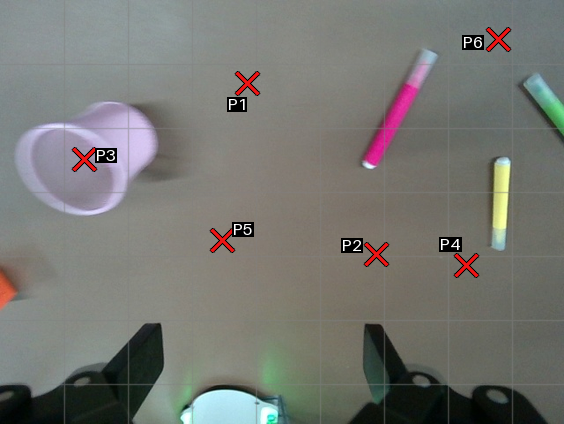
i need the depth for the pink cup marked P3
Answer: 0.38m or so.
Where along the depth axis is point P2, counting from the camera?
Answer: Roughly 0.48m from the viewpoint.
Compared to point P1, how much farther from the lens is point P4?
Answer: Just about 0.12m.
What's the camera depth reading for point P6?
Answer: About 0.34m.
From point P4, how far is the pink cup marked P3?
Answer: That's roughly 0.51m.
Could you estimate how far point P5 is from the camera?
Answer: 0.47m, roughly.
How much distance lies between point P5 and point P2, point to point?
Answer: That's roughly 0.21m.
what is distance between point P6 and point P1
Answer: Roughly 0.26m in a straight line.
